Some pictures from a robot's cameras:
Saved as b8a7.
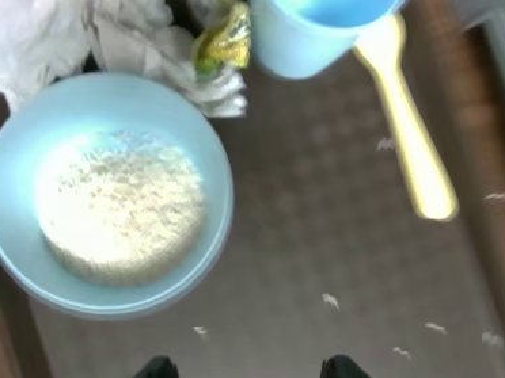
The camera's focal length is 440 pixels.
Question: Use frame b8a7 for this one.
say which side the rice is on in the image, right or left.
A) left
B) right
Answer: A)

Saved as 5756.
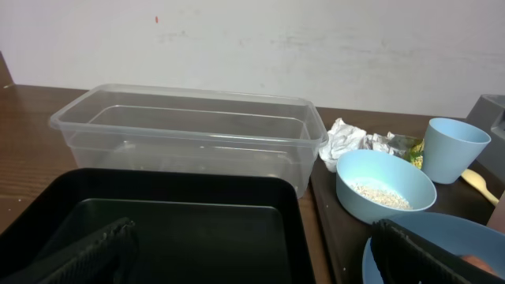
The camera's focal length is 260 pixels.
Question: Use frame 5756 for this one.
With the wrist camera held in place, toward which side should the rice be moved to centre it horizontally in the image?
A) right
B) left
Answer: B)

